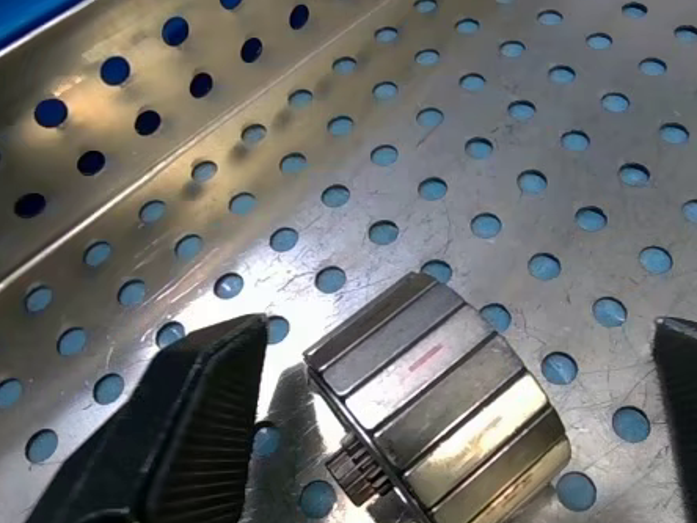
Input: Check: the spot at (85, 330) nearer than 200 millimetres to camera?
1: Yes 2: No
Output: 1
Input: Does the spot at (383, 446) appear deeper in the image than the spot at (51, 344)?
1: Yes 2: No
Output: 2
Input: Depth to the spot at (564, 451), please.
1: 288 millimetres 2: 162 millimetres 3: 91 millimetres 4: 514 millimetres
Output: 3
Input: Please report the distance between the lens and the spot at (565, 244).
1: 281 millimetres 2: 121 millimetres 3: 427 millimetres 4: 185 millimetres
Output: 2
